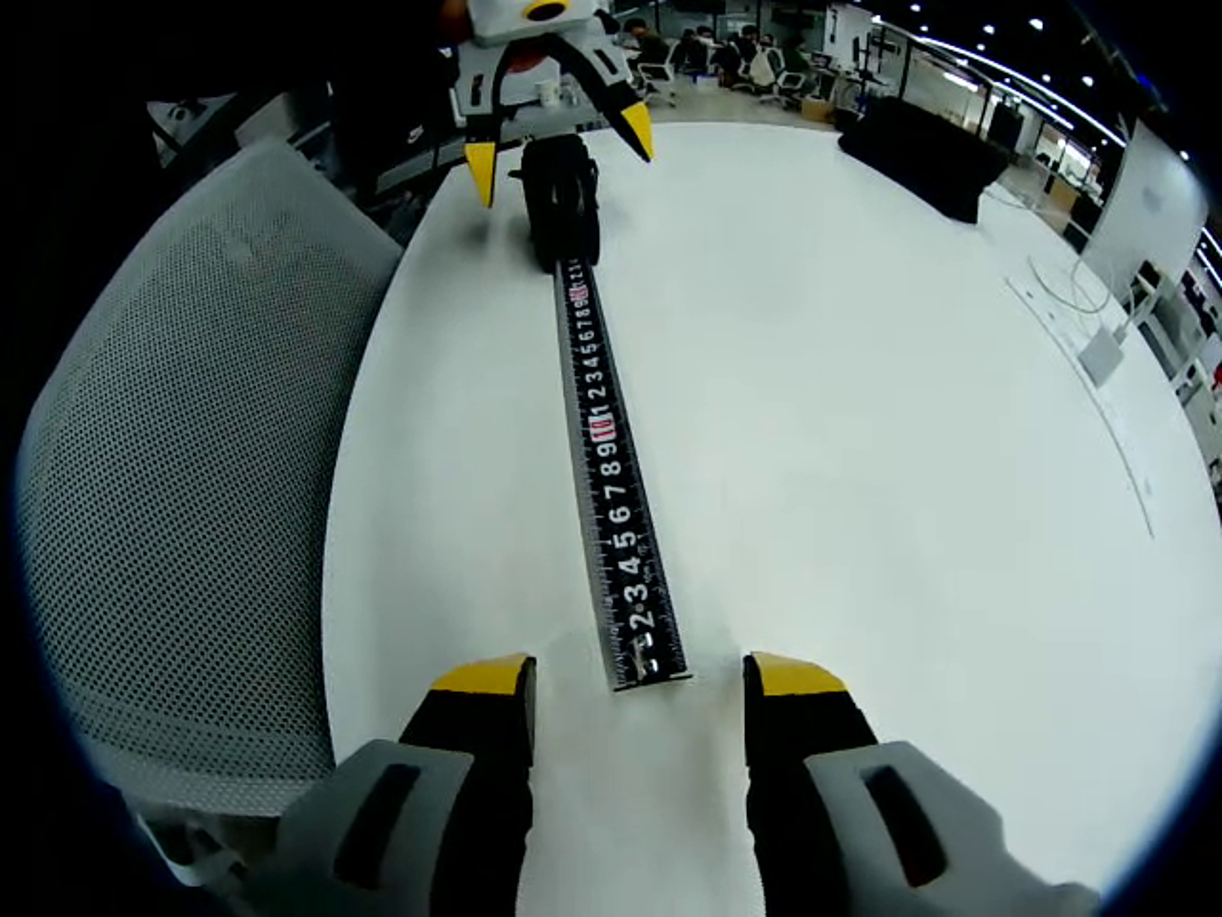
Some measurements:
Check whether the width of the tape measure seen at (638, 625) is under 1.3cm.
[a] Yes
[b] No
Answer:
b
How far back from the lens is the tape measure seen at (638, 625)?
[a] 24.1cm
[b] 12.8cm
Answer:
b
